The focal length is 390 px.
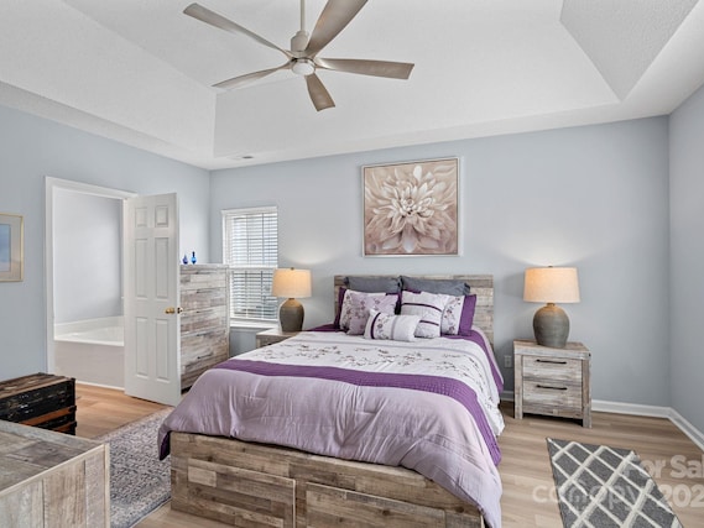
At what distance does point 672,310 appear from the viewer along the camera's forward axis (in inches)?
129

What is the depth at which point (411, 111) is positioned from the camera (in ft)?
11.8

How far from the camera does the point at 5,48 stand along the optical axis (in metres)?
2.54

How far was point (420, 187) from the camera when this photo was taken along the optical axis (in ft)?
13.4

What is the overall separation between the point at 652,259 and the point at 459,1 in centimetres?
265

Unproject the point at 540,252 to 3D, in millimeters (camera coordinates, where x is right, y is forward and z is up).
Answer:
(1780, 3701, 106)

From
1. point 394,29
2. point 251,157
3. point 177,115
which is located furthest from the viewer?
point 251,157

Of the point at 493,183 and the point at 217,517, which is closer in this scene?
the point at 217,517

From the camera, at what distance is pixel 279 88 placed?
376cm

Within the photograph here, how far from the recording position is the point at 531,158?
12.2ft

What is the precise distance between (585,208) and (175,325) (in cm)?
401

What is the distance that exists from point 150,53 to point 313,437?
10.5ft

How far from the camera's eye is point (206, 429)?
2169 mm

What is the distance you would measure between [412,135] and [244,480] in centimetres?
317

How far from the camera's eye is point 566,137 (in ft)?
11.9

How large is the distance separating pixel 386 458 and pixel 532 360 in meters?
2.02

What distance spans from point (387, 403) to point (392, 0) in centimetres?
257

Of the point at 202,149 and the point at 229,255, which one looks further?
the point at 229,255

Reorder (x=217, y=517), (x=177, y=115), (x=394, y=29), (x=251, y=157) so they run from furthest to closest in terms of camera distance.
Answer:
(x=251, y=157), (x=177, y=115), (x=394, y=29), (x=217, y=517)

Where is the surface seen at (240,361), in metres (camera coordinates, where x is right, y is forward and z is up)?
(-0.71, 2.52, -0.63)

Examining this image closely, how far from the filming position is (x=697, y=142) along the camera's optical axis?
2853 mm

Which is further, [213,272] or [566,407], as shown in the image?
[213,272]

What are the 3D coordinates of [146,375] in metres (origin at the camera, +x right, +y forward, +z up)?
(-2.09, 4.01, -1.13)
